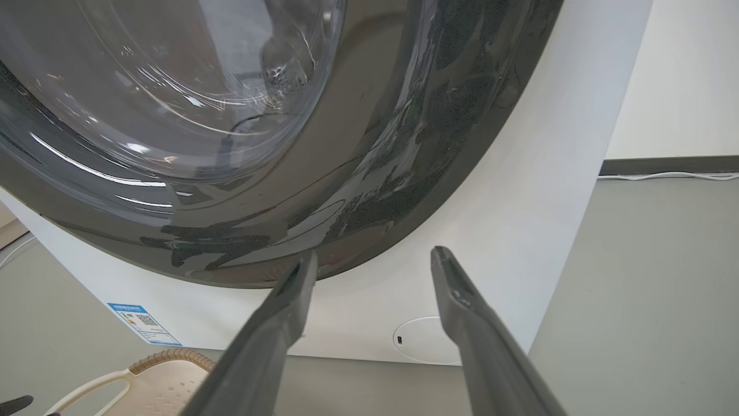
measured depth of the point at <125, 150>: 25.2 cm.
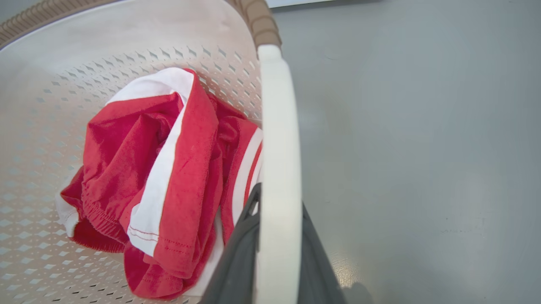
measured depth of the point at <172, 176>: 14.1 cm.
